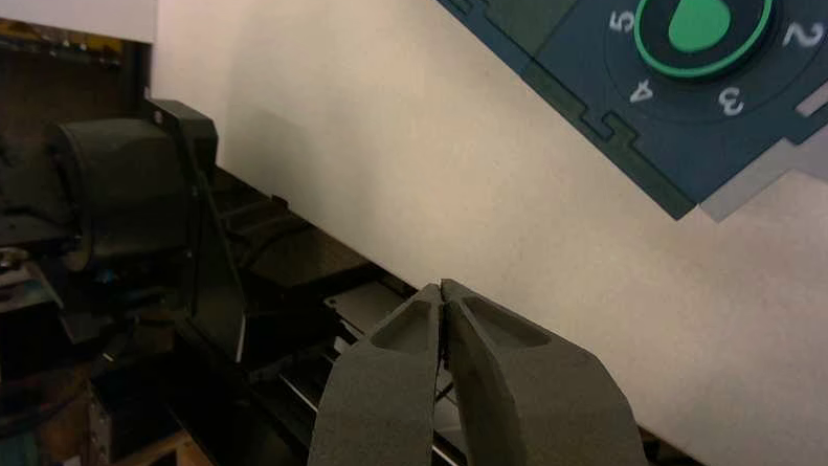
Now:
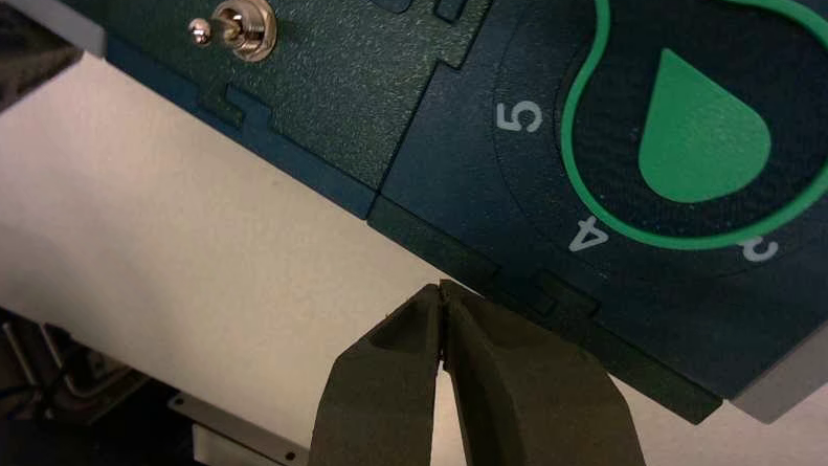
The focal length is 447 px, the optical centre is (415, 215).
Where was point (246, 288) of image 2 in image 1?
[442, 164]
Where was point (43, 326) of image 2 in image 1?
[271, 197]
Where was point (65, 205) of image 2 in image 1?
[322, 100]
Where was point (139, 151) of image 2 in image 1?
[391, 56]
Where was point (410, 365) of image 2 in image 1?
on the gripper
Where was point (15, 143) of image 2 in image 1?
[303, 55]
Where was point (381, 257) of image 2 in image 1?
[561, 135]
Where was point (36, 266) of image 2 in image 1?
[284, 149]
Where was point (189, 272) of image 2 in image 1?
[400, 152]
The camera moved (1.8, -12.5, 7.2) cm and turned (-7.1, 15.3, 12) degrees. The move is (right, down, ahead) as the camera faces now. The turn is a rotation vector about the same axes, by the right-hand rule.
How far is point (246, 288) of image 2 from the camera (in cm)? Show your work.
Match in image 1: (442, 164)
Lens distortion: small
With the camera's turn undone = (442, 164) rotated by (7.1, -15.3, -12) degrees = (303, 113)
Parallax in y = 113 - 288 = -175 px
Pixels from centre = 113 - 215 = -102 px
Depth = (focal length * move down - pixels from centre * move ahead) / parallax = (447 * (-12.5) - (-102) * 7.2) / (-175) = (-5587.5 - (-734.4)) / (-175) = -4853.1 / (-175) = 27.7 cm
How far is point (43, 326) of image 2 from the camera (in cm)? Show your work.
Match in image 1: (271, 197)
Lens distortion: small
With the camera's turn undone = (271, 197) rotated by (7.1, -15.3, -12) degrees = (115, 184)
Parallax in y = 184 - 326 = -142 px
Pixels from centre = 184 - 215 = -31 px
Depth = (focal length * move down - pixels from centre * move ahead) / parallax = (447 * (-12.5) - (-31) * 7.2) / (-142) = (-5587.5 - (-223.2)) / (-142) = -5364.3 / (-142) = 37.8 cm
